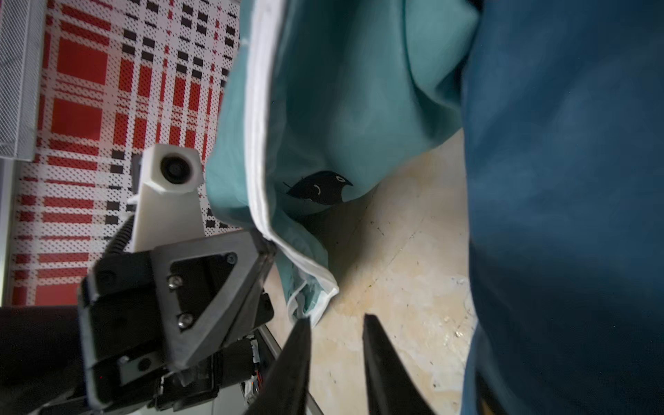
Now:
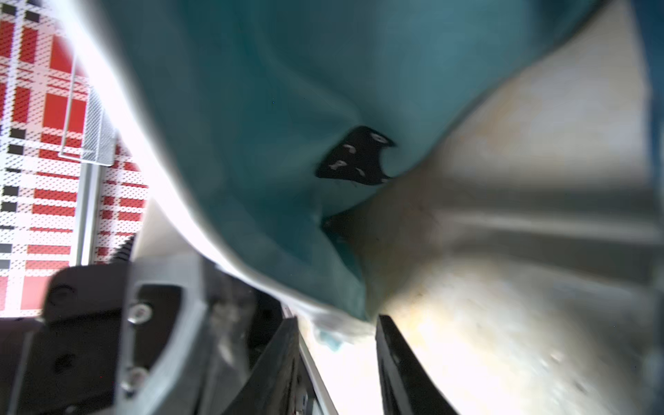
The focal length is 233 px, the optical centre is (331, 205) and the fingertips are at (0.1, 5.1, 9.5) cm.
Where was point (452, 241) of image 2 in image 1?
[391, 248]
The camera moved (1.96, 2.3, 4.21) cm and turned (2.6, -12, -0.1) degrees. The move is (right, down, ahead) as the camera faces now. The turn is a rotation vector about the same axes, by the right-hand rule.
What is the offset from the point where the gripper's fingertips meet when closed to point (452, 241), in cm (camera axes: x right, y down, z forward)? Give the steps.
Match in image 1: (391, 248)
Lens distortion: small
With the camera's turn undone = (391, 248) rotated by (-2.6, 12, 0.1) degrees = (448, 263)
Disparity in y = 263 - 241 = 22 px
Pixels from centre = 263 - 205 = 58 px
Depth = (focal length * move down - pixels from centre * move ahead) / disparity = (233 * 2.3 - 58 * 4.21) / 22 = (535.9 - 244.18) / 22 = 291.72 / 22 = 13.3 cm
Right of the camera ~ 6.9 cm
Down from the camera ~ 1.9 cm
Offset = (right, down, depth) - fingertips = (6.9, 1.9, 13.3) - (0.1, 5.1, 9.5) = (6.8, -3.2, 3.8) cm
If I closed now, would that point be between the fingertips? no
